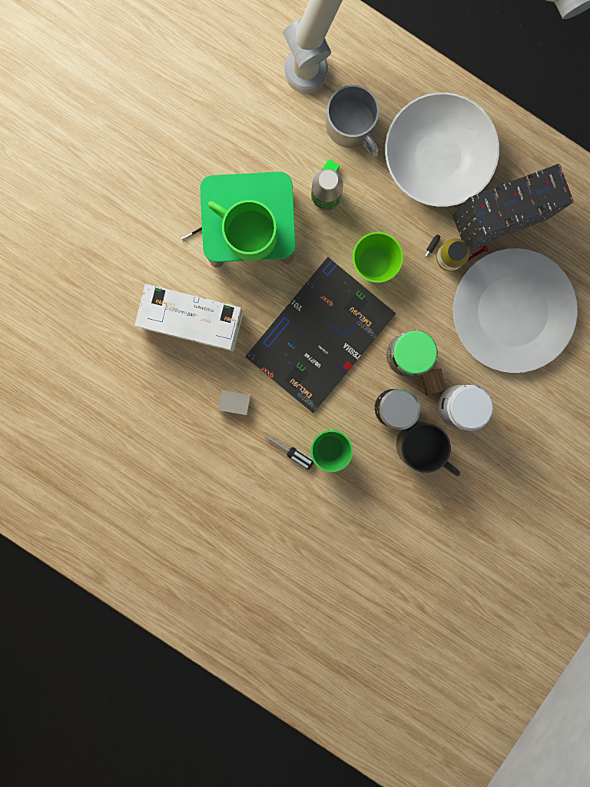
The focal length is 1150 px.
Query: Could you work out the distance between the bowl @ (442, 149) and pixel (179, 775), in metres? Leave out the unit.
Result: 1.65
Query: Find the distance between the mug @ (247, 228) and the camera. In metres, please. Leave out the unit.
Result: 1.86
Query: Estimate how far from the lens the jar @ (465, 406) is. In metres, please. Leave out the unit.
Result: 1.83
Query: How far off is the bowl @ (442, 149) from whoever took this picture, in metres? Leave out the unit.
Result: 1.96
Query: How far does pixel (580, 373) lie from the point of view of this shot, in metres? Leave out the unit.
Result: 1.97
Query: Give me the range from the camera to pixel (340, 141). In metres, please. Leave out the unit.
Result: 1.93
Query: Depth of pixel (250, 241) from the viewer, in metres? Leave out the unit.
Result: 1.86
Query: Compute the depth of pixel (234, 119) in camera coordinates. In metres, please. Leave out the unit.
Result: 1.97
